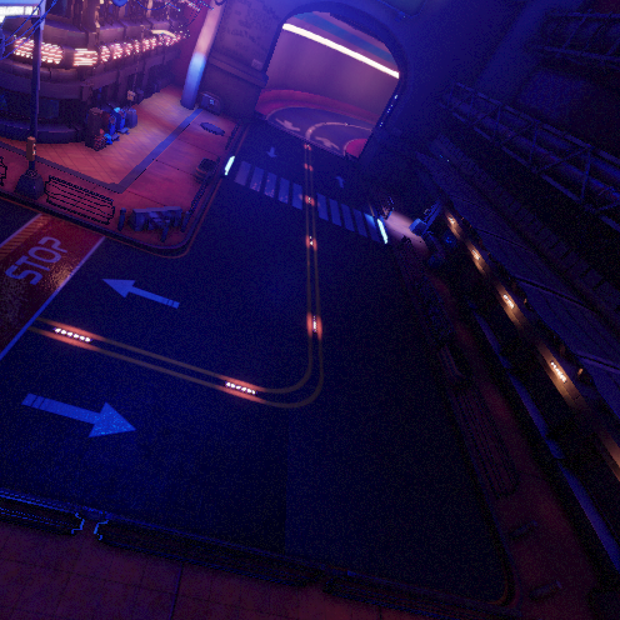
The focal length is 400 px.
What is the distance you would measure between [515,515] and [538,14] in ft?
120

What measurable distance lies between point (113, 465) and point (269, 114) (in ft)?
143

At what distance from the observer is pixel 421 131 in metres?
38.8

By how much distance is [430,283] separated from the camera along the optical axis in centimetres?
2495

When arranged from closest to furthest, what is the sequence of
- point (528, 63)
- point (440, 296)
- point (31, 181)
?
point (31, 181) → point (440, 296) → point (528, 63)

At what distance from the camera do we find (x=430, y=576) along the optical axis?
1178 centimetres

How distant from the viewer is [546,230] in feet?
71.4

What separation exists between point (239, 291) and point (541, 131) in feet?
66.9

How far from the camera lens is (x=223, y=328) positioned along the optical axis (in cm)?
1537

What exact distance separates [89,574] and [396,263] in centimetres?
2382

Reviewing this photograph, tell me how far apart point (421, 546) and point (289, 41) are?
52730mm

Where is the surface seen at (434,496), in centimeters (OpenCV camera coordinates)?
(409, 625, 1401)

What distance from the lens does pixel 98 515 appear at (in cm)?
875

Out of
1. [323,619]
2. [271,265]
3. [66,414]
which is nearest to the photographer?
[323,619]

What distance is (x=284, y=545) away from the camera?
10456 millimetres

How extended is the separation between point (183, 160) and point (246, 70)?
51.1 ft

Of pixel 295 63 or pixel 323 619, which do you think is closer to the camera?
pixel 323 619

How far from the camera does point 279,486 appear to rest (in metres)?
11.6

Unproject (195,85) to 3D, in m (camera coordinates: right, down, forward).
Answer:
(-9.61, -18.71, 32.07)

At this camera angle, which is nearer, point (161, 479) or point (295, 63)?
point (161, 479)

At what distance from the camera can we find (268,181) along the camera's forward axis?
28960 mm

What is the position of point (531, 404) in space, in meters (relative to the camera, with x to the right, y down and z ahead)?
(10.15, 4.33, 19.59)

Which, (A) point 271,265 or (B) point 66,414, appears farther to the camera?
(A) point 271,265
